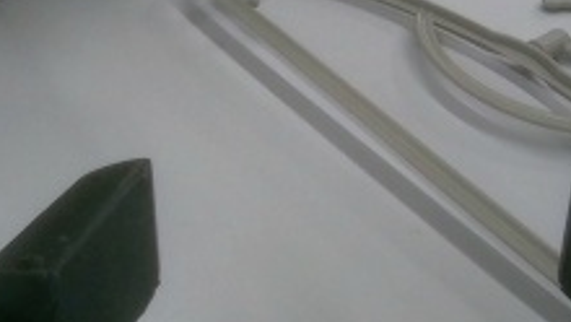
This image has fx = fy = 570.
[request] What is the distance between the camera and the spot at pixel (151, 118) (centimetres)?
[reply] 25.8
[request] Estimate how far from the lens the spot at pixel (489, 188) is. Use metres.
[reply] 0.230
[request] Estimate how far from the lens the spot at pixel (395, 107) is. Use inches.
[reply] 10.3
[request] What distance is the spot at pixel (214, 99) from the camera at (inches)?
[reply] 10.5
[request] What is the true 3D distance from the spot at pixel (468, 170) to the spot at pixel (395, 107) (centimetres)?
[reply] 4.6
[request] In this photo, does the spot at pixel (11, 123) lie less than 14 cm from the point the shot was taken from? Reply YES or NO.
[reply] NO
